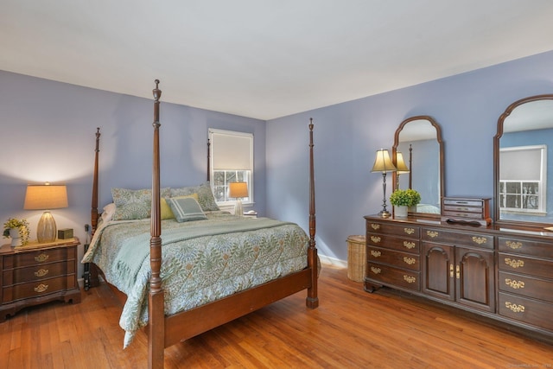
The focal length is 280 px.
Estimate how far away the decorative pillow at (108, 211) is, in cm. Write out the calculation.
Edge pixels: (110, 203), (106, 222)
True size ≈ 22.8 cm
Size in the image = √((110 − 106)² + (222 − 203)²) = 19 px
Distance = focal length × true size / size in the image = 280 × 22.8 / 19 = 336.0 cm
